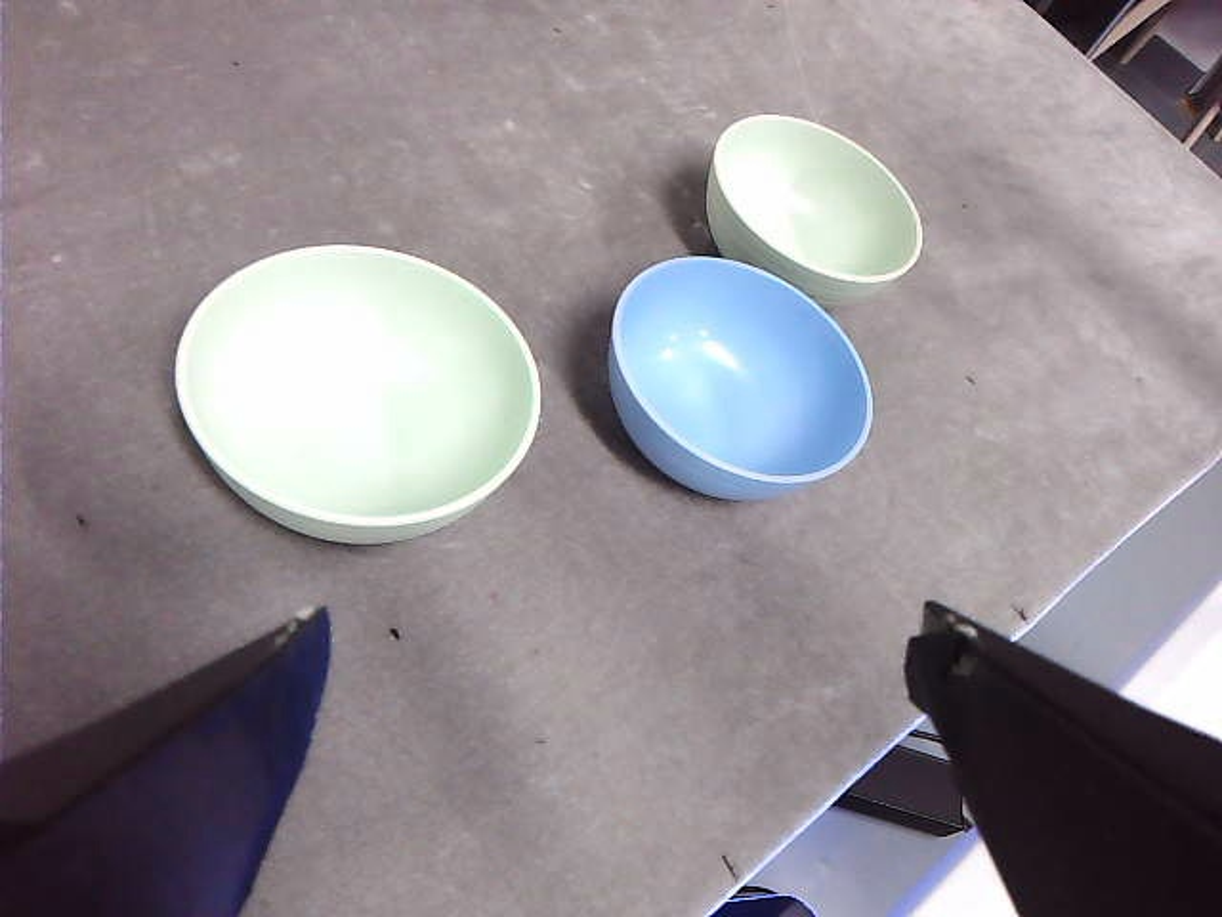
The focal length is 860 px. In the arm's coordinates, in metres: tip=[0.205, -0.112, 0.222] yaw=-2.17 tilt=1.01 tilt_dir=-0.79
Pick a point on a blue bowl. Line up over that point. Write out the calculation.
Blue bowl: at (743, 375)
Spot straight below the gripper: (444, 896)
Error right in the picture ≈ 0.132 m
Error up in the picture ≈ 0.263 m
Picture right, in the arm's axes = (cos(yaw), sin(yaw)) = (cos(-2.17), sin(-2.17)) = (-0.564, -0.826)
Picture up, in the arm's axes = (-sin(yaw), cos(yaw)) = (0.826, -0.564)
Move = error right × picture right + error up × picture up = 0.132 × (-0.564, -0.826) + 0.263 × (0.826, -0.564) = (0.143, -0.257) m
Goal = tip + move = (0.205, -0.112) + (0.143, -0.257) = (0.348, -0.369) m
Distance to move = √(0.143² + (-0.257)²) = 0.294 m
Lined up to begin with (within 0.02 m)? 0.294 ≥ 0.02, so no
